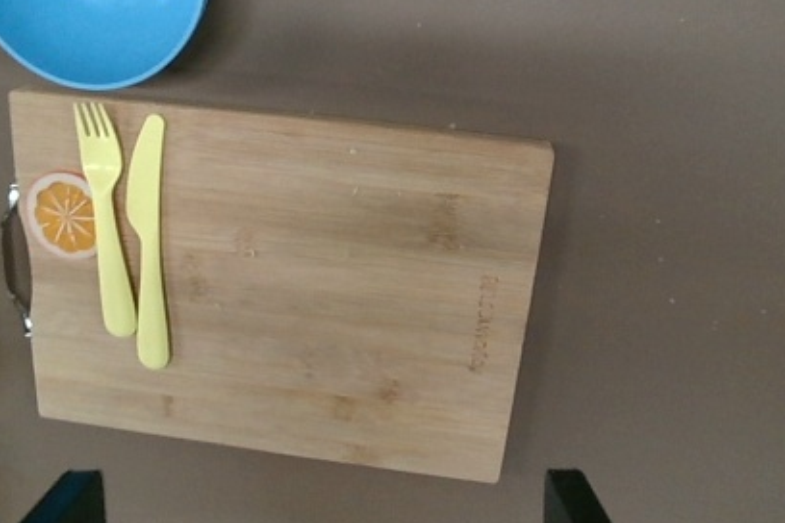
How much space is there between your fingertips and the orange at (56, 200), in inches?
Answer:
14.4
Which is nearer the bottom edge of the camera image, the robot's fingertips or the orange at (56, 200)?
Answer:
the robot's fingertips
